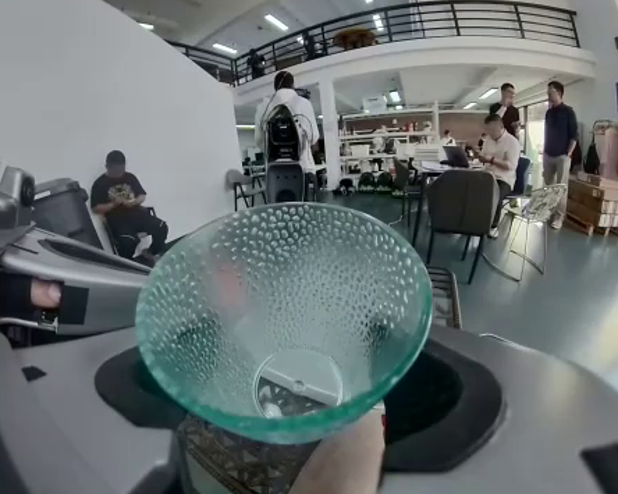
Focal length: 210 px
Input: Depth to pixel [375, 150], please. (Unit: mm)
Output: about 3729 mm
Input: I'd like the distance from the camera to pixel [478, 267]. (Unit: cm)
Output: about 152.7 cm
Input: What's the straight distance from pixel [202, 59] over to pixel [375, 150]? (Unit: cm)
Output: about 411.5 cm
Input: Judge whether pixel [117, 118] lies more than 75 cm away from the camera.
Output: yes
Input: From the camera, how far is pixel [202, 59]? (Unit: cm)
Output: about 297.9 cm
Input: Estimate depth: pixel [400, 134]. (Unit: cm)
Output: about 339.4 cm
